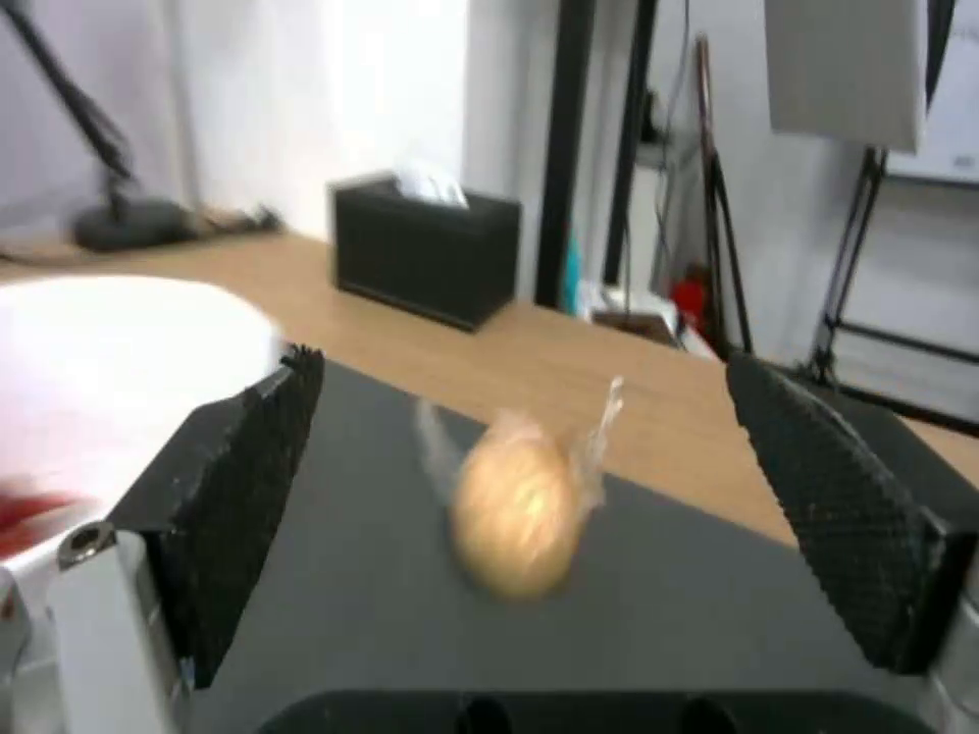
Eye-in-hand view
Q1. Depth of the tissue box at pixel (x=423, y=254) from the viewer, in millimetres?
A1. 563 millimetres or so.

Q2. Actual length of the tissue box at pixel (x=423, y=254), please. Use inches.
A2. My estimate is 8.9 inches.

